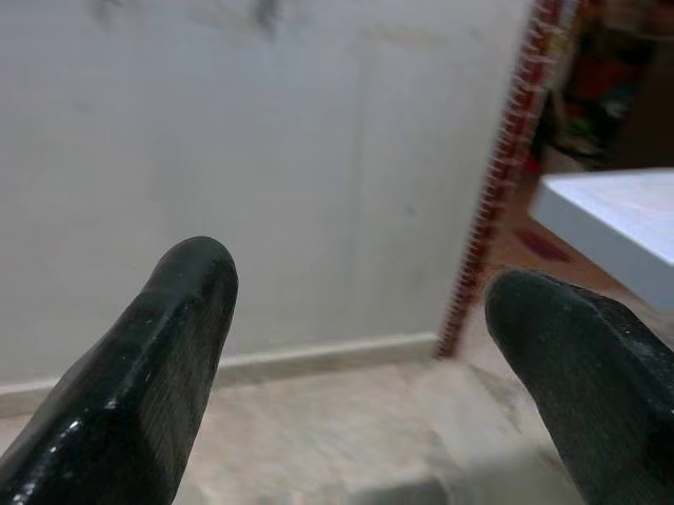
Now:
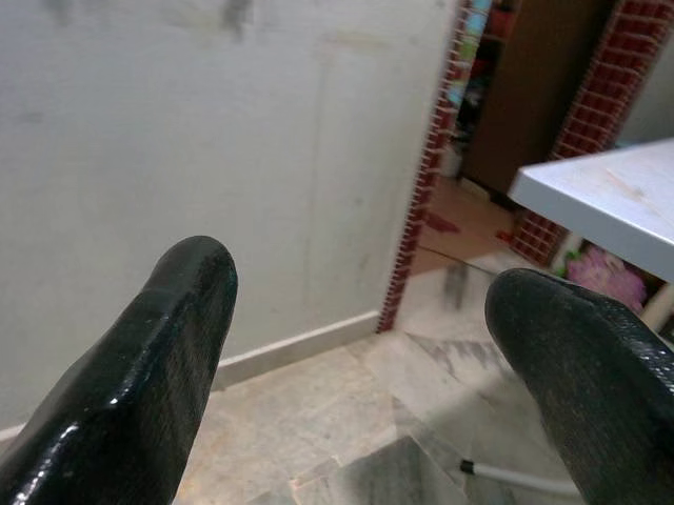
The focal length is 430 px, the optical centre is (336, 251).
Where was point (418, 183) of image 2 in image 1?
[485, 197]
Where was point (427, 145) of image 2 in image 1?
[496, 155]
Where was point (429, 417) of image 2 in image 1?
[469, 464]
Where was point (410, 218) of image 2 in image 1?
[475, 236]
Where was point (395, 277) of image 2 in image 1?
[457, 300]
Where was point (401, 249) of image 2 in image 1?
[465, 270]
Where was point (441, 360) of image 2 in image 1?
[504, 403]
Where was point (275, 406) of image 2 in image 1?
[304, 412]
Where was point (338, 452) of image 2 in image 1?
[353, 477]
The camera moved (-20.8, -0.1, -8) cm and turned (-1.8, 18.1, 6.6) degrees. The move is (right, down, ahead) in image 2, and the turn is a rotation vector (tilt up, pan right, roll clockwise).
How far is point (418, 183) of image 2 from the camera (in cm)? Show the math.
In image 1: (485, 197)
Lens distortion: small
With the camera's turn undone = (485, 197) rotated by (1.8, -18.1, -6.6) degrees = (337, 178)
Parallax in x = 337 − 418 = -81 px
Pixels from centre = 337 − 336 = 1 px
Depth = (focal length × move right − pixels from centre × move ahead) ÷ parallax = (430 × (-20.8) − 1 × (-8)) ÷ (-81) = (-8944 − (-8)) ÷ (-81) = -8936 ÷ (-81) = 110.3 cm
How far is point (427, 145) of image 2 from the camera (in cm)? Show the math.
In image 1: (496, 155)
Lens distortion: small
With the camera's turn undone = (496, 155) rotated by (1.8, -18.1, -6.6) degrees = (342, 137)
Parallax in x = 342 − 427 = -85 px
Pixels from centre = 342 − 336 = 6 px
Depth = (focal length × move right − pixels from centre × move ahead) ÷ parallax = (430 × (-20.8) − 6 × (-8)) ÷ (-85) = (-8944 − (-48)) ÷ (-85) = -8896 ÷ (-85) = 104.7 cm
